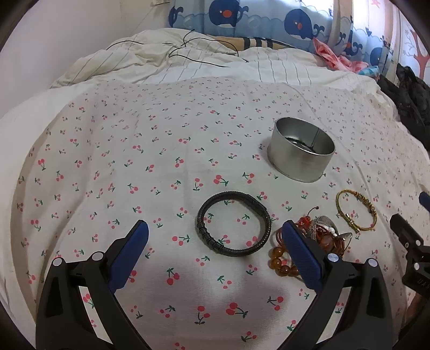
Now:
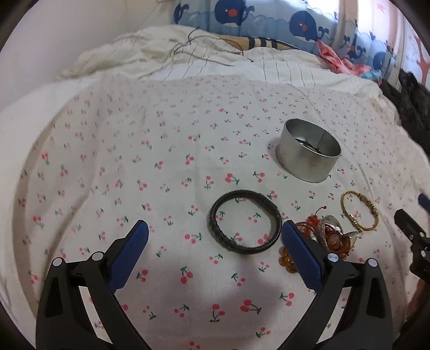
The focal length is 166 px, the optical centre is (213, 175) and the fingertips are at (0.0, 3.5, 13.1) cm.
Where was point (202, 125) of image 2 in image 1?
[193, 127]
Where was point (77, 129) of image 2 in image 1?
[72, 135]
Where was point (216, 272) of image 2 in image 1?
[202, 274]
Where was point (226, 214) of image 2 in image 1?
[214, 216]
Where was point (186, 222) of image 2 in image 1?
[174, 224]
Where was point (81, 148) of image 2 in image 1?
[76, 154]
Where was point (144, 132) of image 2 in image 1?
[136, 136]
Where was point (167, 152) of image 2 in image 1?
[157, 155]
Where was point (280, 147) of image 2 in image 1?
[272, 146]
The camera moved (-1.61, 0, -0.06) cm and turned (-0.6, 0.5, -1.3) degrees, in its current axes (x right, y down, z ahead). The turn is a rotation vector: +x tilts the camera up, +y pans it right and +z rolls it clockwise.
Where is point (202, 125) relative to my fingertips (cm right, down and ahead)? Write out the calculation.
Match in image 1: (193, 127)
Lens distortion: small
With the camera's turn undone = (193, 127) rotated by (0.6, -0.5, 1.3) degrees = (193, 125)
Parallax in x = 193 − 202 = -9 px, too small to triangulate
Depth by eye ≈ 27.1 cm
Right of the camera ≈ -1.8 cm
Down from the camera ≈ -8.4 cm
From the fingertips = (right, down, depth) − fingertips = (-1.8, -8.4, 27.1) − (0.0, 3.5, 13.1) = (-1.8, -11.9, 14.0) cm
Between the fingers? no
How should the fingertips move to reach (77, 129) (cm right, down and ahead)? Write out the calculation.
Match in image 1: (72, 135)
Lens distortion: too large to triangulate
Depth by eye ≈ 19.7 cm
Right of the camera ≈ -22.6 cm
Down from the camera ≈ -7.5 cm
From the fingertips = (right, down, depth) − fingertips = (-22.6, -7.5, 19.7) − (0.0, 3.5, 13.1) = (-22.6, -11.0, 6.6) cm
Between the fingers? no
